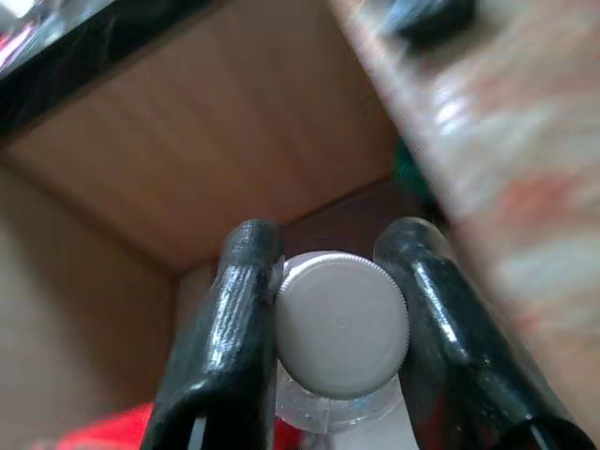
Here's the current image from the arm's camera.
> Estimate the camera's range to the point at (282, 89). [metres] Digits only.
0.967
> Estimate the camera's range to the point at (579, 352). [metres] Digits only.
0.183
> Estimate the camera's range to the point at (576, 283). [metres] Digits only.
0.201
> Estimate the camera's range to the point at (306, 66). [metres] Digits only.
0.929
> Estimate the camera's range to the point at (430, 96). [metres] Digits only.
0.336
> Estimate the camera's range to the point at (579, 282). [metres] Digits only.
0.200
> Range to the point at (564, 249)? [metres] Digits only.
0.213
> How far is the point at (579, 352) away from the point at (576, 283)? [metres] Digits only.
0.037
